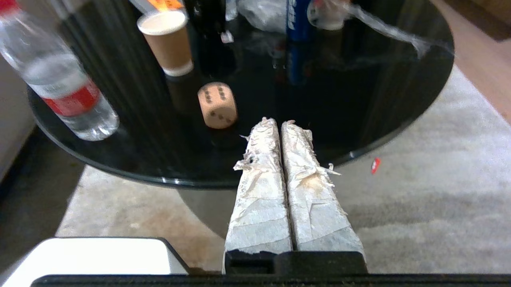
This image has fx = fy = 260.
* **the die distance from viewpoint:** 38 cm
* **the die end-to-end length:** 7 cm
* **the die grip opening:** 5 cm
